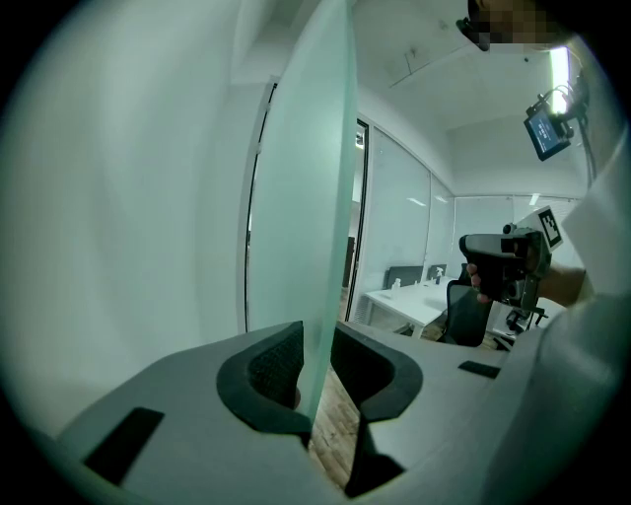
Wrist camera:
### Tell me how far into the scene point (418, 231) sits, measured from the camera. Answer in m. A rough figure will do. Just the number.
1.60

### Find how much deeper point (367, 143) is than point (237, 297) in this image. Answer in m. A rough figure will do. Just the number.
0.31

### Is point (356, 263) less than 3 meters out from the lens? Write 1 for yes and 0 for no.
1

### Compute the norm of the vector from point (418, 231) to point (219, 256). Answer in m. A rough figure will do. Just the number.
2.00

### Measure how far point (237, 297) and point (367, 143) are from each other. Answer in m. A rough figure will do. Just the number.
1.58

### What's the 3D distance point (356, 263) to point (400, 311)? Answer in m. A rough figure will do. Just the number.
0.52

